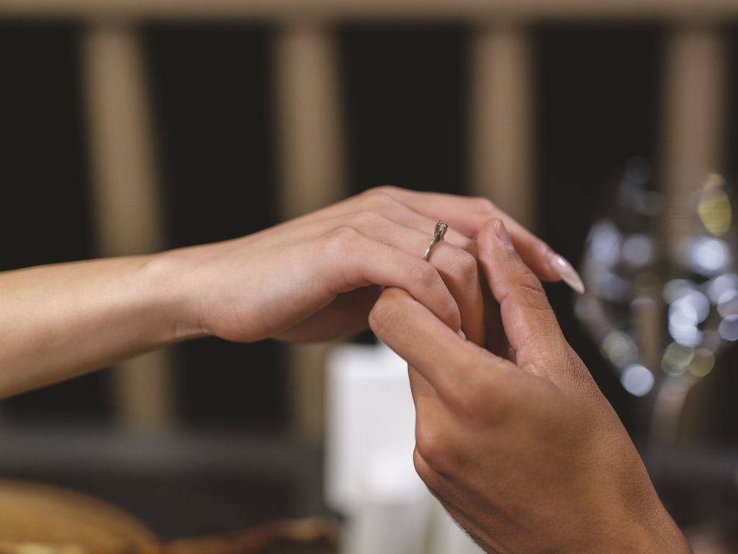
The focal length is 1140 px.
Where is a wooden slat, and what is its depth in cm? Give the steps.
Pixel: (308, 179)
Endpoints: (308, 26), (308, 436)
Size in pixels = 436 − 26 = 410 px
Actual size ≈ 42.0 cm
Distance = focal length × actual size / size in pixels = 1140 × 42.0 / 410 = 116.8 cm
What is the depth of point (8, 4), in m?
1.106
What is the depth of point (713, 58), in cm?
110.6
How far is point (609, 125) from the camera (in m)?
1.122
